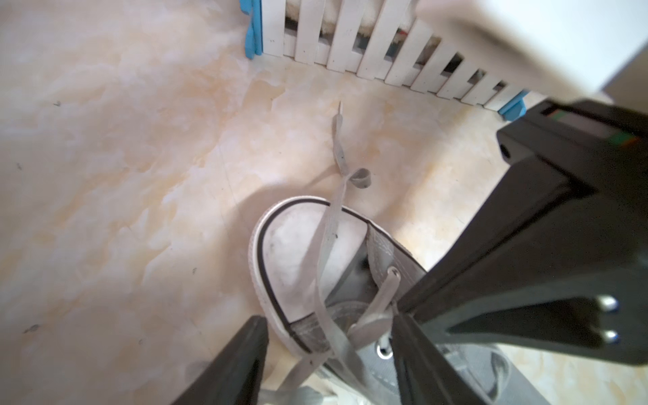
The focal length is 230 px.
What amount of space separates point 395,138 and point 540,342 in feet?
0.555

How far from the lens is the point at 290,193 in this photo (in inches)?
6.91

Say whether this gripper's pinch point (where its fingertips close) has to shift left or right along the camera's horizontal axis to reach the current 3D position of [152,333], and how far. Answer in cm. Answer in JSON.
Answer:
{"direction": "left", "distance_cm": 9.9}

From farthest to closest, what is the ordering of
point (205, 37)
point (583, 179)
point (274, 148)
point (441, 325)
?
1. point (205, 37)
2. point (274, 148)
3. point (441, 325)
4. point (583, 179)

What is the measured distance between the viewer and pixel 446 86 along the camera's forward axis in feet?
0.798

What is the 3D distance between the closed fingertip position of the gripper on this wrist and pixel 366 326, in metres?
0.027

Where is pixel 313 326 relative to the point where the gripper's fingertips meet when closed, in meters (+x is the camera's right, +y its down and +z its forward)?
(-0.007, 0.009, 0.019)

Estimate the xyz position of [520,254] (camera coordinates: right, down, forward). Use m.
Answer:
(0.063, 0.017, 0.075)

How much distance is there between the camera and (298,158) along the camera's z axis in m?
0.188

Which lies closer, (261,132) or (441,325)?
(441,325)

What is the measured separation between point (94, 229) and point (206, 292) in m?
0.078

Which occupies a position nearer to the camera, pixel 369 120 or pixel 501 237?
pixel 501 237

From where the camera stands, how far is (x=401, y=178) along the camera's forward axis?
20.4 centimetres

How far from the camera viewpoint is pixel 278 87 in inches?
8.26

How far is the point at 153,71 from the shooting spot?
7.35 inches

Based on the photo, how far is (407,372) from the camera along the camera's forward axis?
81 mm

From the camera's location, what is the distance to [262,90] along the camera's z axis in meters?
0.204

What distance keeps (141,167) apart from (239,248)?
0.285 ft

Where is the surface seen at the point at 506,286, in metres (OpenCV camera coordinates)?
(0.059, 0.027, 0.075)

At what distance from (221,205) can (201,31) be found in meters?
0.166

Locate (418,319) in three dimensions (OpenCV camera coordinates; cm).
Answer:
(4.0, 4.9, 10.0)

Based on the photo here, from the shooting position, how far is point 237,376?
0.069 m

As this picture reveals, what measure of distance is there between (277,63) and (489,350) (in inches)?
10.19

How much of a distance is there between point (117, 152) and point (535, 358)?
339 millimetres

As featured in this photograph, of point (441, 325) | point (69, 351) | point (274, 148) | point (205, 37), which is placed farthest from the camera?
point (205, 37)

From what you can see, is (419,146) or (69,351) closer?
(69,351)

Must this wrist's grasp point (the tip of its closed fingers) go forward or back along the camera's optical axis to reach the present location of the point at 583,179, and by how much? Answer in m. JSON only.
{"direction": "back", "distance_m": 0.025}
